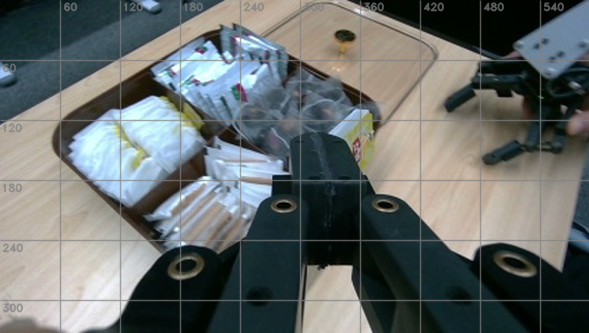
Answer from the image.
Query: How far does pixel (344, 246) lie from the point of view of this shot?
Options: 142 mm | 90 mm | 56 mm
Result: 90 mm
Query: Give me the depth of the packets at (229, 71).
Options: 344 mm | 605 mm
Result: 344 mm
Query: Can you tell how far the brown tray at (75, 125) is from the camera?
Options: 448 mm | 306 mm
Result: 306 mm
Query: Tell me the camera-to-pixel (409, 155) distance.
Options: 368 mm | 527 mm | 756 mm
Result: 368 mm
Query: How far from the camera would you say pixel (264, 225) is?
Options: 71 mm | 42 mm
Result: 71 mm
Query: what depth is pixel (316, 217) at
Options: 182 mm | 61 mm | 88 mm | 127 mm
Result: 88 mm
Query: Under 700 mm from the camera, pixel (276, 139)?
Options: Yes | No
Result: Yes
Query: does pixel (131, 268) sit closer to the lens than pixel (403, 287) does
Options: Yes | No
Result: No
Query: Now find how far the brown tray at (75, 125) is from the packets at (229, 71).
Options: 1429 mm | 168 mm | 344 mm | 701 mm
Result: 168 mm
